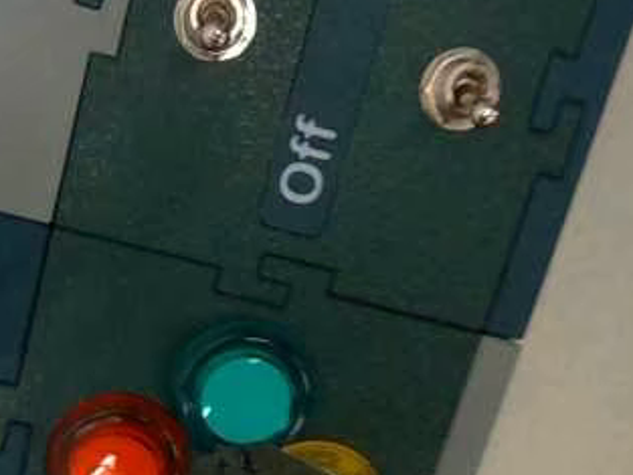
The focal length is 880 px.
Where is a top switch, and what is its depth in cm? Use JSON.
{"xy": [219, 23], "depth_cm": 18.3}
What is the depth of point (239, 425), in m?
0.195
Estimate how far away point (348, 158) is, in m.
0.191
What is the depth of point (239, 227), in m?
0.194
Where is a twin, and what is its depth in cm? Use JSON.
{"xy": [464, 87], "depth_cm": 18.7}
